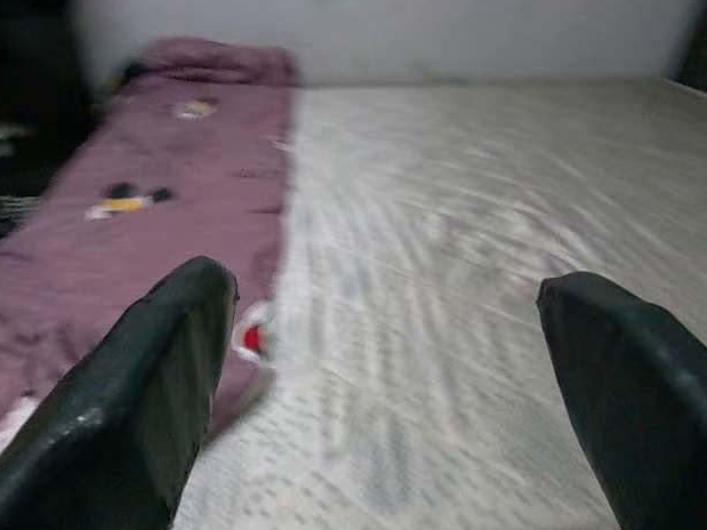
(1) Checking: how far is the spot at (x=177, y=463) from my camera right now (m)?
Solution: 0.072
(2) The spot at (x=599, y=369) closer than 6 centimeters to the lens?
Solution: no
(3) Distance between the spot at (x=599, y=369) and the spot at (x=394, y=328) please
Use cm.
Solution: 49.4
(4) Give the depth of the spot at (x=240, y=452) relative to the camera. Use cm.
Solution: 43.1
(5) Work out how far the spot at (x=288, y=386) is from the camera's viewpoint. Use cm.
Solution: 49.4
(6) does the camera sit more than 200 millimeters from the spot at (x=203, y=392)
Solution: no
